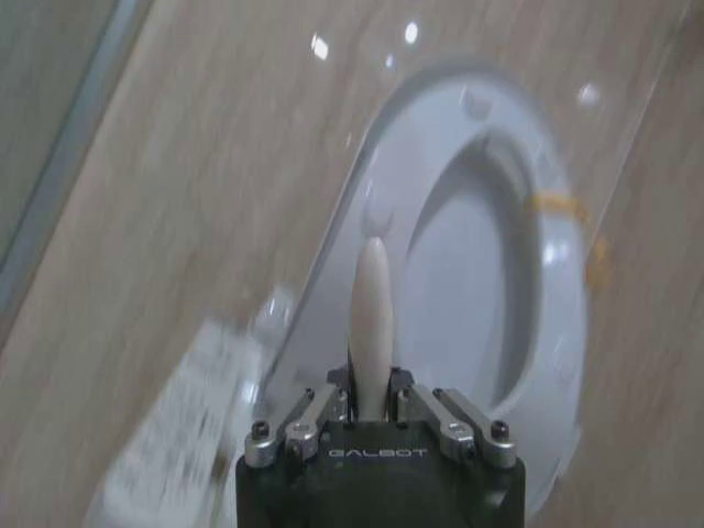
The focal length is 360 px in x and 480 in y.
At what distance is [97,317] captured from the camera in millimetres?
650

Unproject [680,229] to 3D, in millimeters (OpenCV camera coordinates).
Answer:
(703, -62, 753)

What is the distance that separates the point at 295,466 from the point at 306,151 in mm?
651

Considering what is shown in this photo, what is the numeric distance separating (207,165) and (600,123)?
0.949 meters

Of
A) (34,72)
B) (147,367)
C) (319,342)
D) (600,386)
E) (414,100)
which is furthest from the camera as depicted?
(600,386)

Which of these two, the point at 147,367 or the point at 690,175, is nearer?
the point at 147,367

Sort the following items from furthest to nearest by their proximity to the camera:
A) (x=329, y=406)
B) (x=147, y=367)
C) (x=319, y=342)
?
1. (x=147, y=367)
2. (x=319, y=342)
3. (x=329, y=406)

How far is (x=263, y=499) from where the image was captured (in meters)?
0.110

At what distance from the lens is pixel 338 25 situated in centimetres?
72.9

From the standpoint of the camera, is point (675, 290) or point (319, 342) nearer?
point (319, 342)

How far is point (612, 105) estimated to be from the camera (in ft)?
2.980

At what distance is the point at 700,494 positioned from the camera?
562 millimetres

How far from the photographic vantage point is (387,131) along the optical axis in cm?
43.2

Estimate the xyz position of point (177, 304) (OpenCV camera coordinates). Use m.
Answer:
(-0.338, 0.052, 0.684)

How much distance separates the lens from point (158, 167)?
0.661 m

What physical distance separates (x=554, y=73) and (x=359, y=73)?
499mm

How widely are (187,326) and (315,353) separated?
1.320 ft

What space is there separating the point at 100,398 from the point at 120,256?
202 millimetres

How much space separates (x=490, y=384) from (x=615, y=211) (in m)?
0.665

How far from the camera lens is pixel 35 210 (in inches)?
23.37

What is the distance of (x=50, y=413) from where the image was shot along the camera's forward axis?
2.076 ft

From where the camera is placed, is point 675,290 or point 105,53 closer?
point 105,53

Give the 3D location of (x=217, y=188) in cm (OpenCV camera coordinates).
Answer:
(-26.3, -11.5, 68.7)
